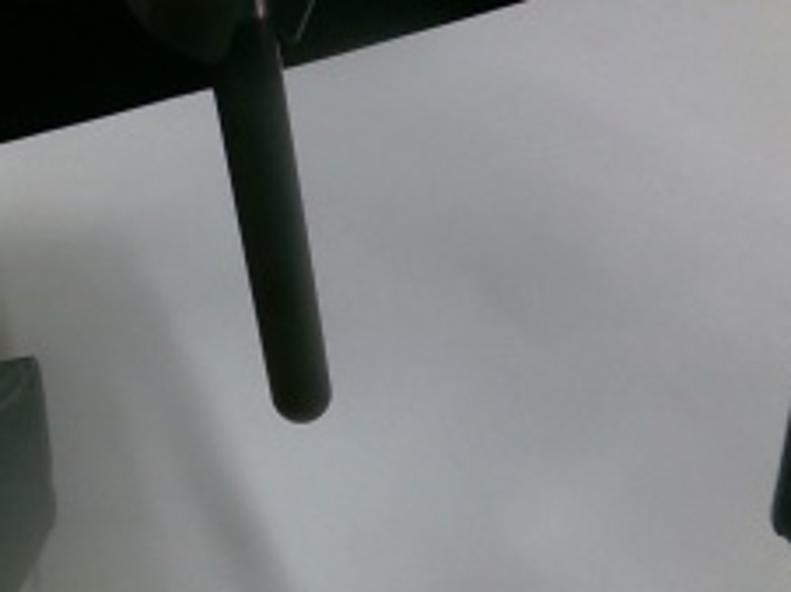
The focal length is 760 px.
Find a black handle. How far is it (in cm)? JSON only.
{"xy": [278, 232], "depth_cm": 13.2}
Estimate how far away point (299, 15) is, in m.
0.12
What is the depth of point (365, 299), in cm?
29.1
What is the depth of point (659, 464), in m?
0.21
